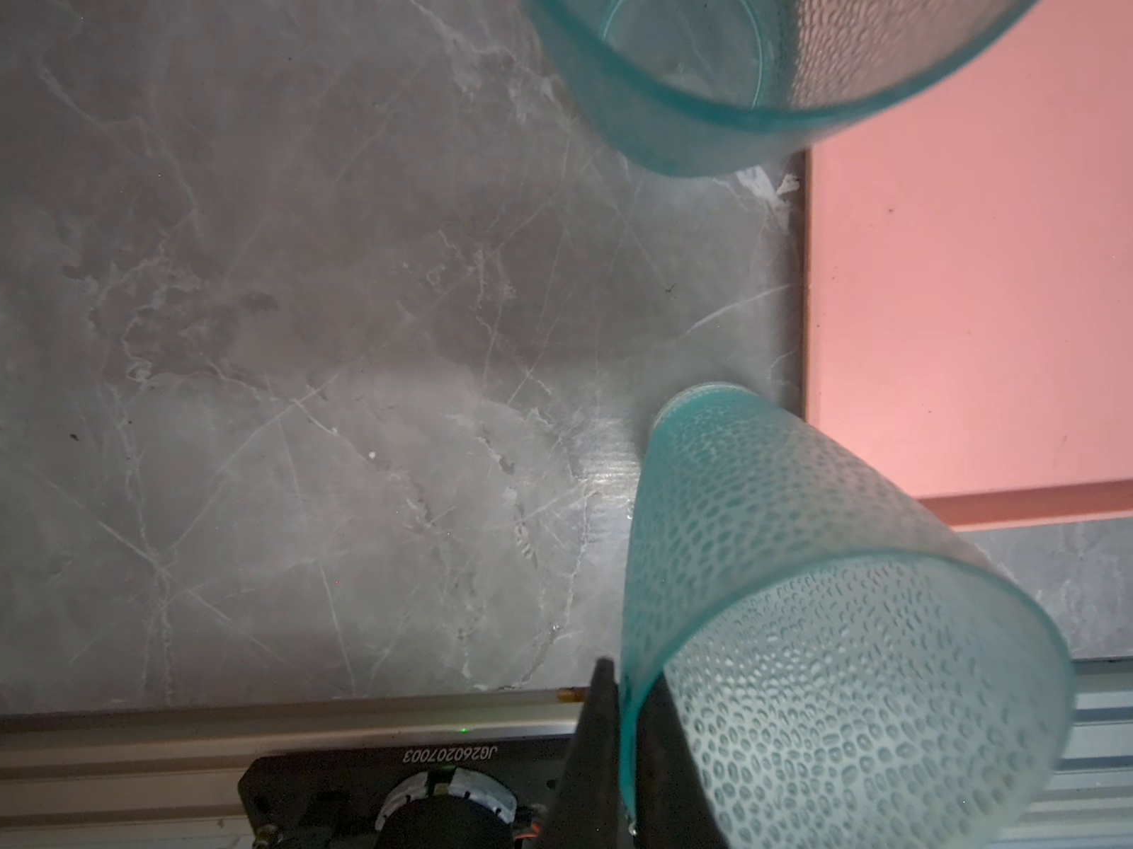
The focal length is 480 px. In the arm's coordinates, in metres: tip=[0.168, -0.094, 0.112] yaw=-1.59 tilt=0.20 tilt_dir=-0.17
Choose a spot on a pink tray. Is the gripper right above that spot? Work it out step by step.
Pink tray: pixel (1068, 267)
Going straight down, the gripper lands at: (624, 480)
Offset right in the image ≈ 0.160 m
Offset up in the image ≈ 0.076 m
Image right, in the arm's axes = (cos(yaw), sin(yaw)) = (cos(-1.59), sin(-1.59)) = (-0.019, -1.000)
Image up, in the arm's axes = (-sin(yaw), cos(yaw)) = (1.000, -0.019)
Move = offset right * image right + offset up * image up = 0.160 * (-0.019, -1.000) + 0.076 * (1.000, -0.019) = (0.073, -0.161) m
Target = tip + move = (0.168, -0.094) + (0.073, -0.161) = (0.241, -0.255) m
Distance to move = sqrt(0.073^2 + (-0.161)^2) = 0.177 m
Lined up (within 0.02 m)? 0.177 >= 0.02, so no
